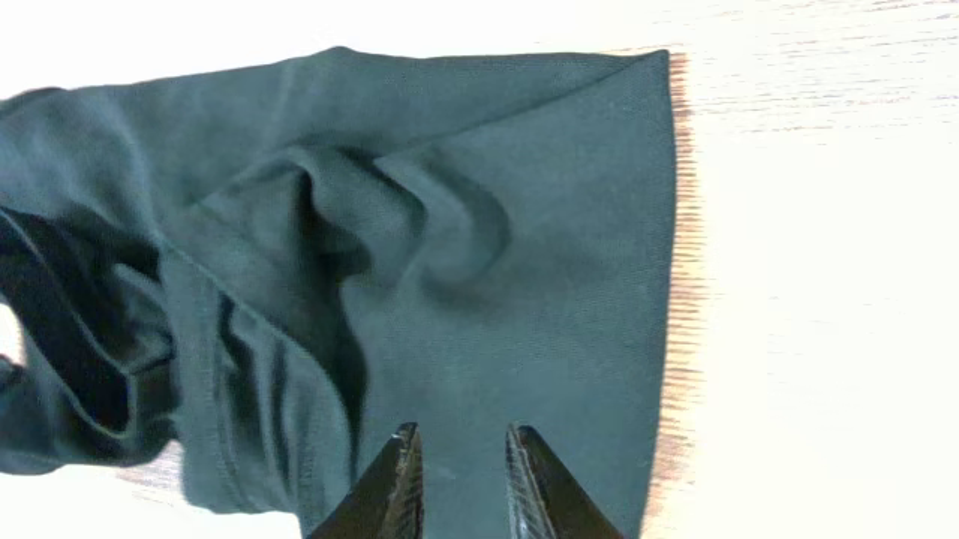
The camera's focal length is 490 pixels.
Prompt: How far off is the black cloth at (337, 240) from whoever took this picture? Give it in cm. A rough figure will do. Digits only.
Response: 20

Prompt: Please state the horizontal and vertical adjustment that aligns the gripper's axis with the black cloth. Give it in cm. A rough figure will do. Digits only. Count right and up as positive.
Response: [-6, +0]

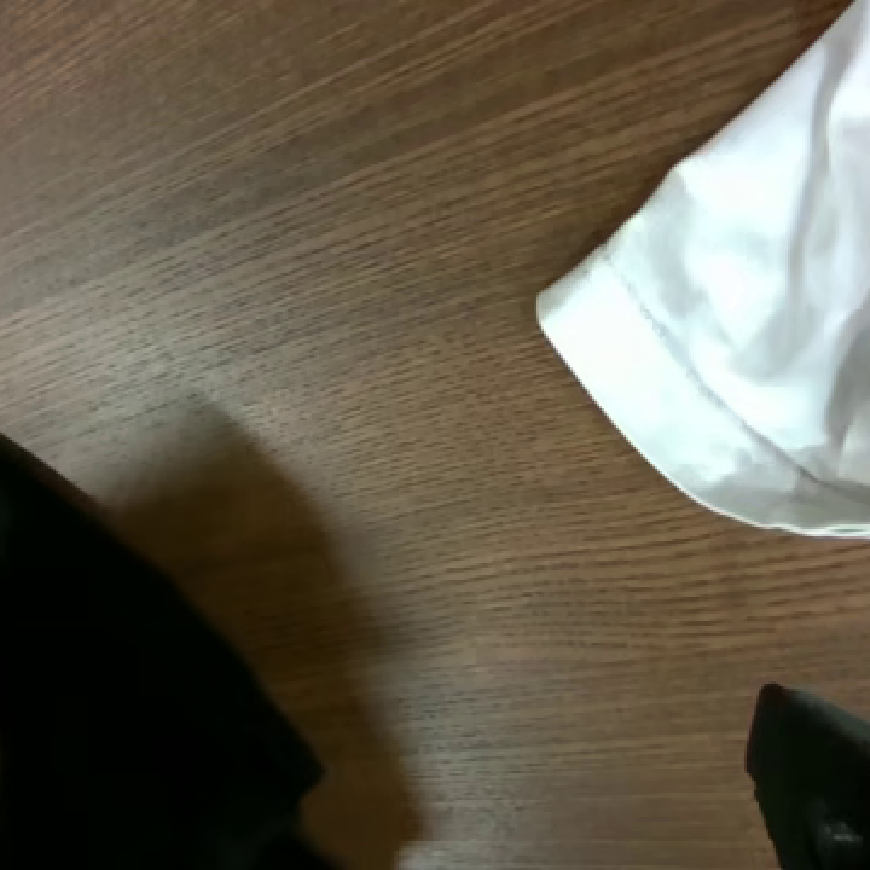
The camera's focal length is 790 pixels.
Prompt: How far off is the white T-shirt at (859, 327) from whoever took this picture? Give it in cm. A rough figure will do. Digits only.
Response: 17

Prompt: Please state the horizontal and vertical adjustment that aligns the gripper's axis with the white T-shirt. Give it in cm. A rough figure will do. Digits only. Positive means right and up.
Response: [+10, +2]

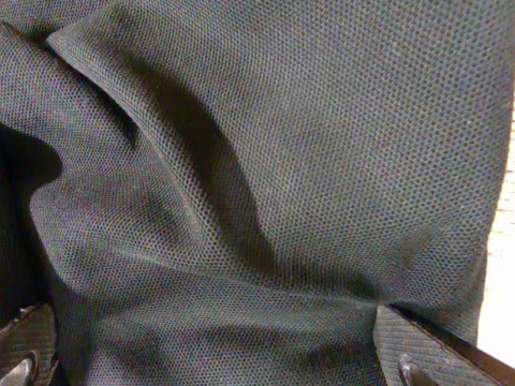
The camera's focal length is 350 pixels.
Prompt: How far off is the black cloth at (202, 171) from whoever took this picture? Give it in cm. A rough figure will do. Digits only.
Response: 9

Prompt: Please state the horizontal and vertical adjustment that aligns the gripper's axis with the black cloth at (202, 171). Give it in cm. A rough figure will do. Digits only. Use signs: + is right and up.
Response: [-1, +4]

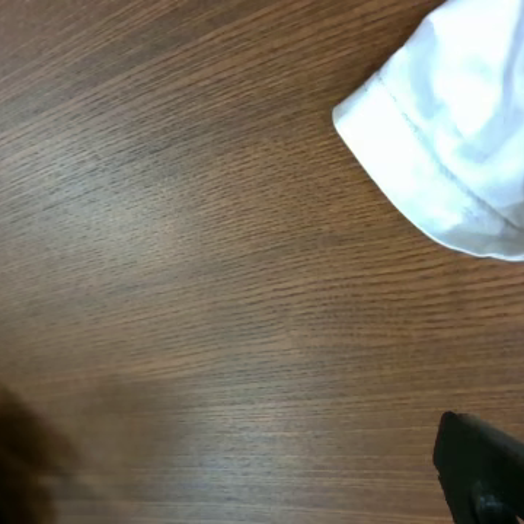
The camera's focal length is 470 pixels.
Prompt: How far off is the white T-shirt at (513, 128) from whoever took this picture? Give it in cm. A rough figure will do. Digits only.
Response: 16

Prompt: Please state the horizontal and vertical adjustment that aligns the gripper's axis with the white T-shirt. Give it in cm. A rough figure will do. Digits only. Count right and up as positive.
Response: [+10, +5]

